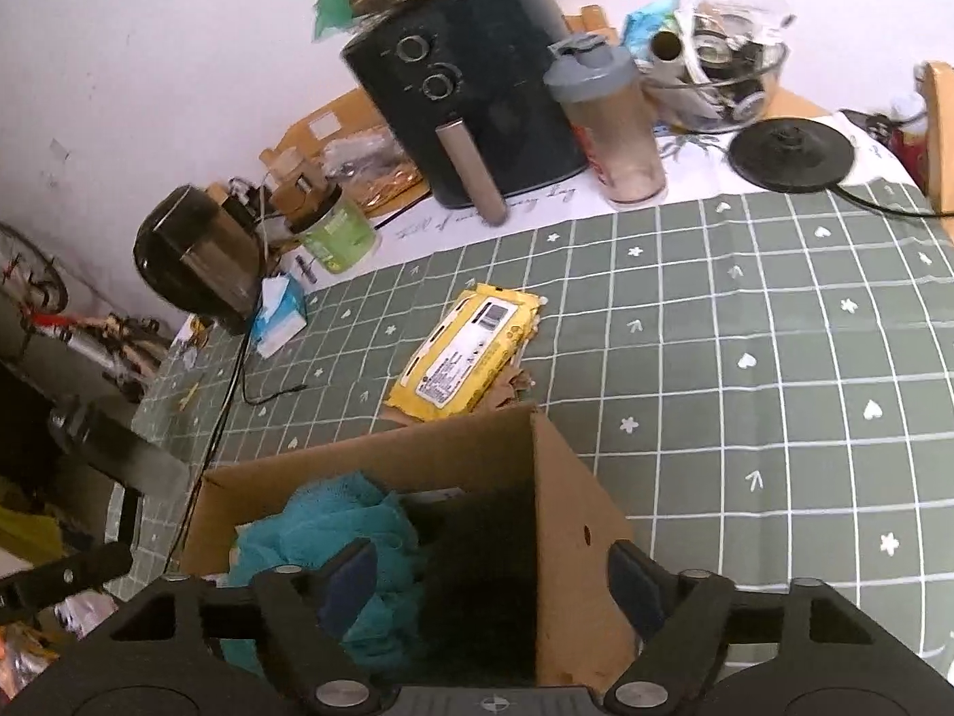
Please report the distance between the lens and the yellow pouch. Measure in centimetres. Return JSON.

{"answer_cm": 45.2}

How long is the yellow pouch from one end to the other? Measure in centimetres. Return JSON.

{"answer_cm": 15.1}

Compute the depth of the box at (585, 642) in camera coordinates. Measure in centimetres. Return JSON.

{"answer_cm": 19.9}

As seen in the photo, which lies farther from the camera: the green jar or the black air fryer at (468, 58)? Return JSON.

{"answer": "green jar"}

